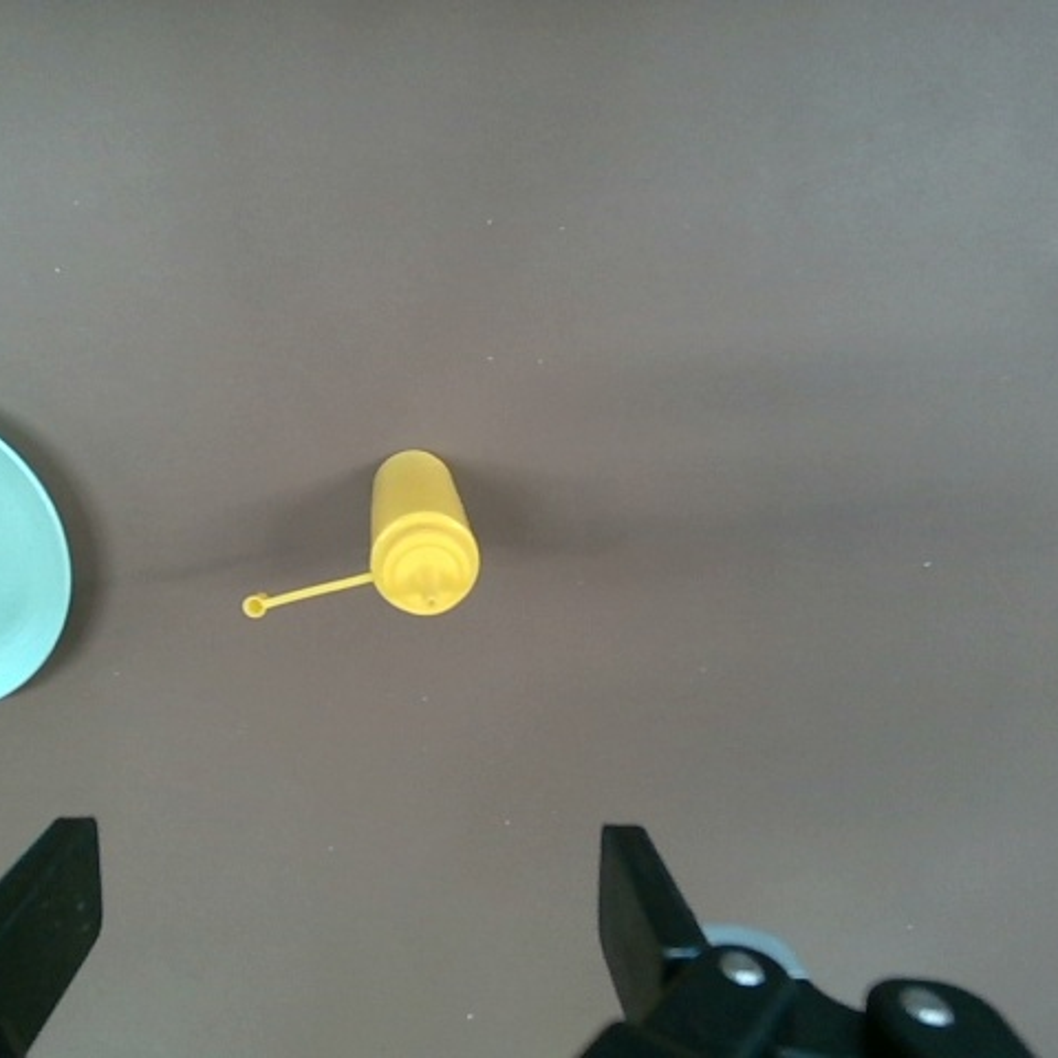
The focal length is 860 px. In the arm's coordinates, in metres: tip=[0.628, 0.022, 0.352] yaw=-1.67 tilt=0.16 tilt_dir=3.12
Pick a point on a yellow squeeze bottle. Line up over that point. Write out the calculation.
Yellow squeeze bottle: pixel (424, 560)
Going straight down, the gripper lands at: (377, 527)
Error right in the picture ~ 0.020 m
Error up in the picture ~ -0.007 m
Picture right, in the arm's axes = (cos(yaw), sin(yaw)) = (cos(-1.67), sin(-1.67)) = (-0.099, -0.995)
Picture up, in the arm's axes = (-sin(yaw), cos(yaw)) = (0.995, -0.099)
Move = error right * picture right + error up * picture up = 0.020 * (-0.099, -0.995) + (-0.007) * (0.995, -0.099) = (-0.009, -0.019) m
New position = tip + move = (0.628, 0.022) + (-0.009, -0.019) = (0.619, 0.003) m
Length of the move = sqrt((-0.009)**2 + (-0.019)**2) = 0.021 m
Lined up to begin with (within 0.02 m)? 0.021 >= 0.02, so no
